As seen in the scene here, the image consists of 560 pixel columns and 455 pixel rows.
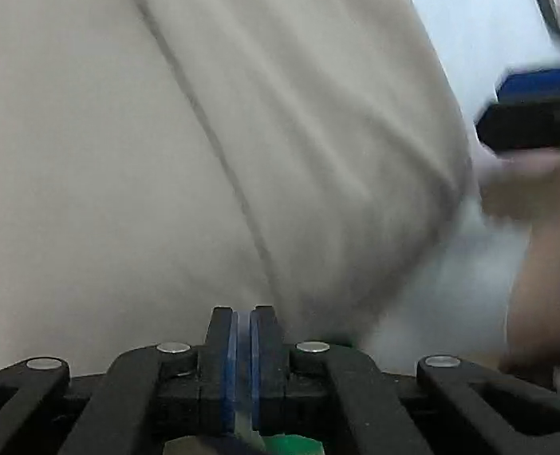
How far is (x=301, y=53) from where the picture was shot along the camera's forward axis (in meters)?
0.200

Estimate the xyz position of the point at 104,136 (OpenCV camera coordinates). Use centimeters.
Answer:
(-5.0, -2.6, 16.5)

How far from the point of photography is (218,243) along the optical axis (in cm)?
17.3

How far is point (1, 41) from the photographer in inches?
6.16

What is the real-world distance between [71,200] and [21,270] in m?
0.024

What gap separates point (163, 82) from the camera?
0.591ft

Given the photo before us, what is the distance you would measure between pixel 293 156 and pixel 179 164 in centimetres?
3.8

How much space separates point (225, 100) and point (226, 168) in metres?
0.022

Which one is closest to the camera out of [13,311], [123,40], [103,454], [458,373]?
[103,454]

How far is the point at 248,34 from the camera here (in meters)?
0.192

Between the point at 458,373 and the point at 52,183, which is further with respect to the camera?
the point at 52,183

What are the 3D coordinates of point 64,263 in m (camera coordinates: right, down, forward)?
(-0.057, 0.010, 0.153)

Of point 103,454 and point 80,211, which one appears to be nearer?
point 103,454

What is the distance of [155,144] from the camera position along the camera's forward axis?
172 millimetres

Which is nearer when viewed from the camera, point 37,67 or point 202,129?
point 37,67

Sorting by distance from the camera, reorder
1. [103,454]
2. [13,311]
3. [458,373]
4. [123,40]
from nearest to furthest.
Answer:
1. [103,454]
2. [458,373]
3. [13,311]
4. [123,40]

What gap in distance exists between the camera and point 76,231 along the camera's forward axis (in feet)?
0.509

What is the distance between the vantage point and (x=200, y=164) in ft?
0.580

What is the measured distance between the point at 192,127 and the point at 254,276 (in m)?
0.049

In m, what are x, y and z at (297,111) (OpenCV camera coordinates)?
(0.006, -0.038, 0.193)

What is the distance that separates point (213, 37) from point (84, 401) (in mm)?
134

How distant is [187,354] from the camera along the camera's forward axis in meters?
0.106
